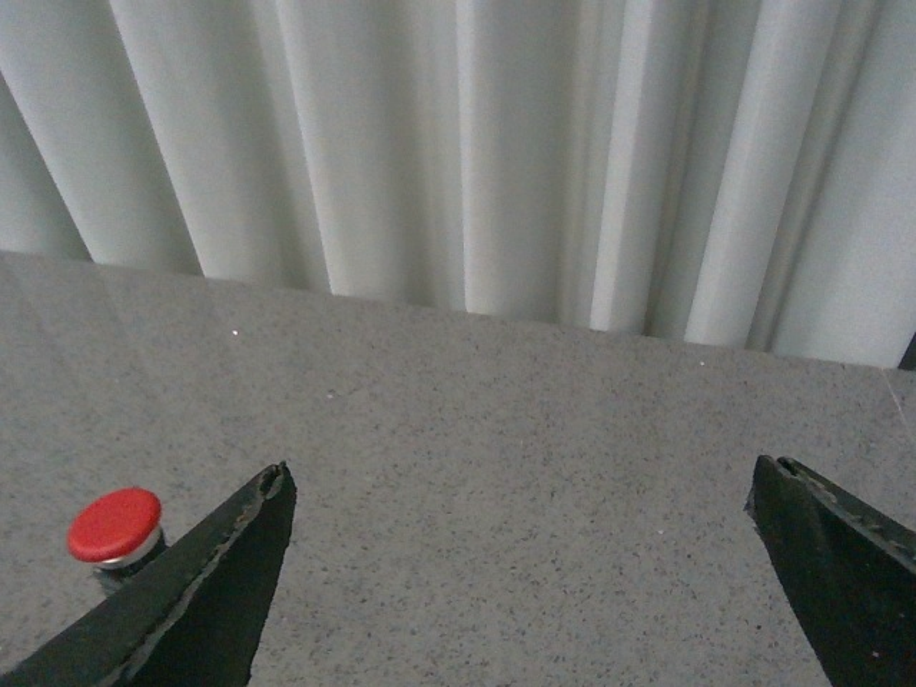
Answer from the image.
Q1. What translation, sideways and vertical only, points the jaws at the red button?
a. left: 161 mm / up: 125 mm b. right: 161 mm / up: 125 mm c. left: 161 mm / down: 125 mm d. right: 161 mm / down: 125 mm
A1. c. left: 161 mm / down: 125 mm

Q2. Along the tool's pointing axis, how far past the tip is the red button?
a. 166 mm b. 105 mm
A2. b. 105 mm

